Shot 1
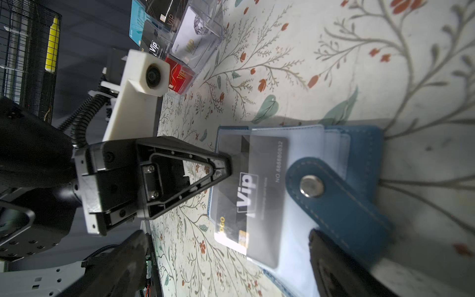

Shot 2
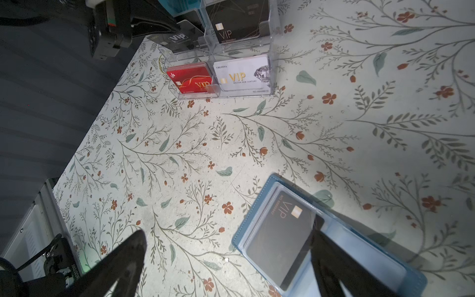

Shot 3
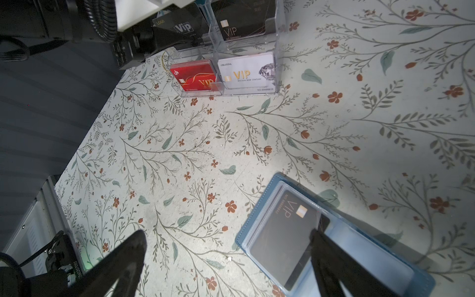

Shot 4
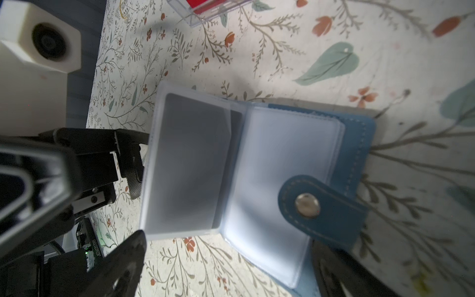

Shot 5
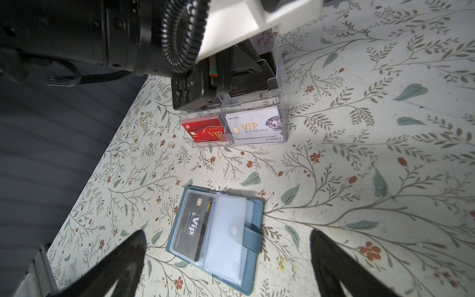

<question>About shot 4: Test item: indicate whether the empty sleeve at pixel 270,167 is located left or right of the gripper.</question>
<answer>Right</answer>
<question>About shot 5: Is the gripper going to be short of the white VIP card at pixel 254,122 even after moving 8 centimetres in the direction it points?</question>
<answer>Yes</answer>
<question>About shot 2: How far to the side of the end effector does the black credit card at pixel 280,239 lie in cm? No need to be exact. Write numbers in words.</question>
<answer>Right: six centimetres</answer>
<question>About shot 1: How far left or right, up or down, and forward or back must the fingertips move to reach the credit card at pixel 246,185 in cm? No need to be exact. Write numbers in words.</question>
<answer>Right: two centimetres; up: zero centimetres; forward: four centimetres</answer>
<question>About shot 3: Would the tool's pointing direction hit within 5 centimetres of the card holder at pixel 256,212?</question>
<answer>No</answer>
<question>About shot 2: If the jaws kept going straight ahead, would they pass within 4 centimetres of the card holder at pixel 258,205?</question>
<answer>No</answer>
